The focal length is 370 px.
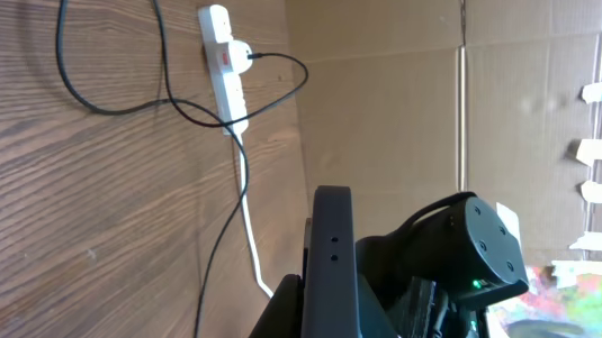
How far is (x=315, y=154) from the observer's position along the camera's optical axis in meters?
1.035

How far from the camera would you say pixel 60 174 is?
1.107ft

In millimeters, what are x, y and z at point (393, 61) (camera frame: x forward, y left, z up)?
(904, -231, 270)

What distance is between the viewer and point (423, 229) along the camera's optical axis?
0.230 metres

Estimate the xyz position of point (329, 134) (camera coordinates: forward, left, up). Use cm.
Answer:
(100.5, -7.8, 9.6)

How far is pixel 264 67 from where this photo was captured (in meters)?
0.815

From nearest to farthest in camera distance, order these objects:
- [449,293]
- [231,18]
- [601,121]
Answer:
[449,293], [231,18], [601,121]

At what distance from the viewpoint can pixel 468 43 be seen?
2.771 ft

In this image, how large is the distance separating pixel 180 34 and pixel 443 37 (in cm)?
62.5

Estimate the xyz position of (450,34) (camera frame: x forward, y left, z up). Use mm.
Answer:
(850, -356, 321)

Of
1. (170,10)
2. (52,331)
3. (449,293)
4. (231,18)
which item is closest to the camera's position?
(449,293)

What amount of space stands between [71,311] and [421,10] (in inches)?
34.55

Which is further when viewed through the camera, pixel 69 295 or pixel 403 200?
pixel 403 200

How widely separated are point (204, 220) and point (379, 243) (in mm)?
356

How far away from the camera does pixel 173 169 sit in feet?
1.625

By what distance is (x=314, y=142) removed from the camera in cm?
102.4

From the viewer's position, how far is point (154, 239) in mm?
454

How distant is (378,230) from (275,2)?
670 millimetres

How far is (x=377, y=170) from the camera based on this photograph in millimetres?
997

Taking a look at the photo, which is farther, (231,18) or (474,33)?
(474,33)
